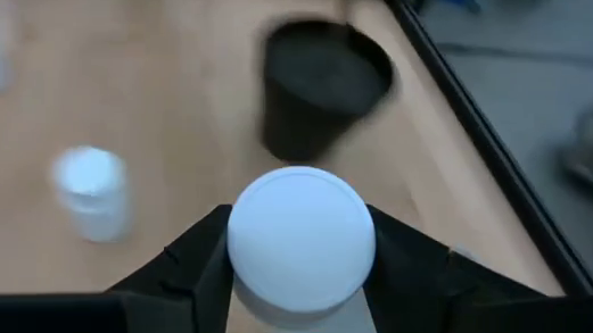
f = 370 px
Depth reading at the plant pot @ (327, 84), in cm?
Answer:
29.4 cm
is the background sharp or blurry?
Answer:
Blurry, out of focus
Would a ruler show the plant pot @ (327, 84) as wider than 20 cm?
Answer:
no
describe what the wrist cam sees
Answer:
A black gripper is at the bottom of the view, with a round white-topped object between its fingers. Behind it is a light wood-toned surface with a dark cup-like container and a small white cylindrical item on the left. A dark edge runs down the right side, with a grey area beyond it.
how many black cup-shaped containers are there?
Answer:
There is one black cup-shaped container.
